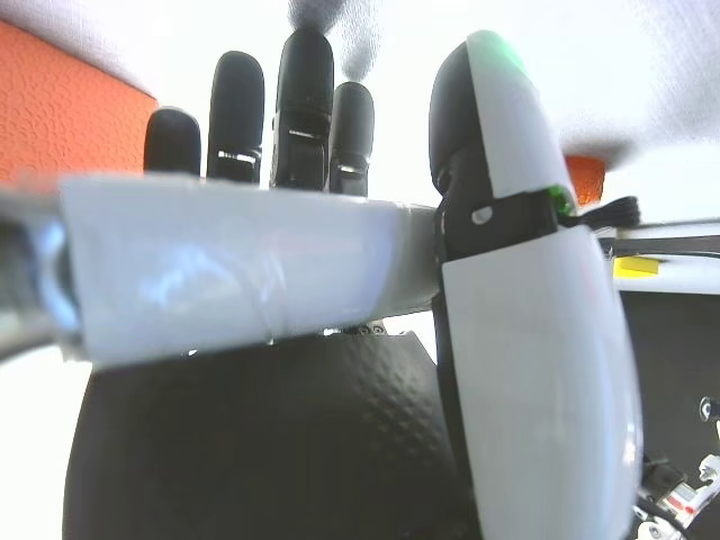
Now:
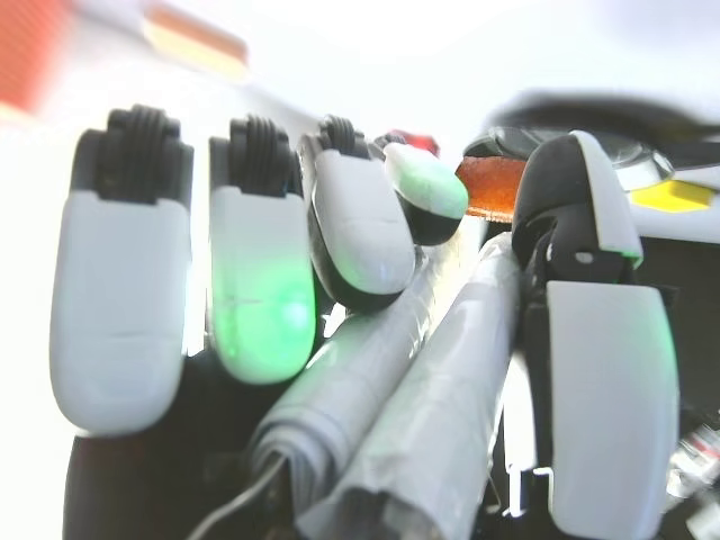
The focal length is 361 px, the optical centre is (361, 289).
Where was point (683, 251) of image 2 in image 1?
[666, 304]
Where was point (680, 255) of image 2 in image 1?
[663, 308]
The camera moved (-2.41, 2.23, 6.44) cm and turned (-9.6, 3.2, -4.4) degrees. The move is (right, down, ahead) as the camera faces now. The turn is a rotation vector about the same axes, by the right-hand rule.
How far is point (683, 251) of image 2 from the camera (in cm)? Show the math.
Same point in image 1: (666, 304)
Lens distortion: too large to triangulate
Estimated depth: about 50.8 cm
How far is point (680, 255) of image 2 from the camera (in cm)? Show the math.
Same point in image 1: (663, 308)
Lens distortion: too large to triangulate
Estimated depth: about 51.1 cm
